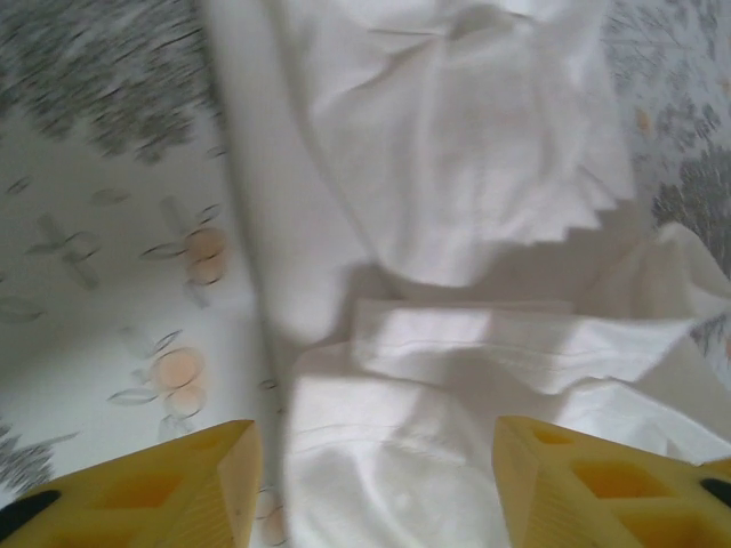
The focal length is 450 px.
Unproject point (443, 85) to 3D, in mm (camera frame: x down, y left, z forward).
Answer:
(-80, -31, 187)

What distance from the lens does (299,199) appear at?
0.150m

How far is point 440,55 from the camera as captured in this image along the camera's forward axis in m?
0.187

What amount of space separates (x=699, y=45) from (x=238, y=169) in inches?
14.66

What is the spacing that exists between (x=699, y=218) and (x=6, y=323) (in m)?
0.391

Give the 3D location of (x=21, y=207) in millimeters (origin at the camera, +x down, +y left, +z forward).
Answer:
(-17, 87, 109)

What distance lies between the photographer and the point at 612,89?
0.260m

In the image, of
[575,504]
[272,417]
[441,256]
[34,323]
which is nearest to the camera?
[575,504]

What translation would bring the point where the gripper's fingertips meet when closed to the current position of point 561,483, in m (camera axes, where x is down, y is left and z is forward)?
(-0.004, -0.026, -0.030)

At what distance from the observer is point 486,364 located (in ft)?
0.502

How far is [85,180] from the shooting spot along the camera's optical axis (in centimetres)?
11.7

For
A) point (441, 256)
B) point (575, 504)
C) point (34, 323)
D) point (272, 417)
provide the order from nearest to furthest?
1. point (575, 504)
2. point (34, 323)
3. point (272, 417)
4. point (441, 256)

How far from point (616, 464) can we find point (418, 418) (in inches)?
3.30

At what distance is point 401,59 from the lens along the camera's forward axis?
176 millimetres

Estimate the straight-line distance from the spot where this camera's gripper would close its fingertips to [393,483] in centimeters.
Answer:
6.1

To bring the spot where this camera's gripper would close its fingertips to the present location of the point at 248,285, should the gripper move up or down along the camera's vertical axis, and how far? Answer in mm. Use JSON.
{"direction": "up", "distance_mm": 31}

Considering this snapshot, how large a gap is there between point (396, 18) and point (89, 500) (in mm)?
182

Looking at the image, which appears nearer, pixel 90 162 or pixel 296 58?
pixel 90 162

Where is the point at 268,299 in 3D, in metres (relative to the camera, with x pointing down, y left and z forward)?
(0.008, 0.032, 0.143)

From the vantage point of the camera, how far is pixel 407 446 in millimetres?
147

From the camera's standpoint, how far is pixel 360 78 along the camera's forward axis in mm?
165

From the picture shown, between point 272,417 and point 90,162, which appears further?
point 272,417

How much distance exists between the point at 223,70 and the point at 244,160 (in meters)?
0.028

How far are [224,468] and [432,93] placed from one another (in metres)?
0.162

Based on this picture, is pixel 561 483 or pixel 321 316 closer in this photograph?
pixel 561 483

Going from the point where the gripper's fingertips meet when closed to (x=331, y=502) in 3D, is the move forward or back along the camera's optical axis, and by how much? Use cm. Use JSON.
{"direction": "forward", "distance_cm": 4.1}

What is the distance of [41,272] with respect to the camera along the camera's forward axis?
0.111 meters
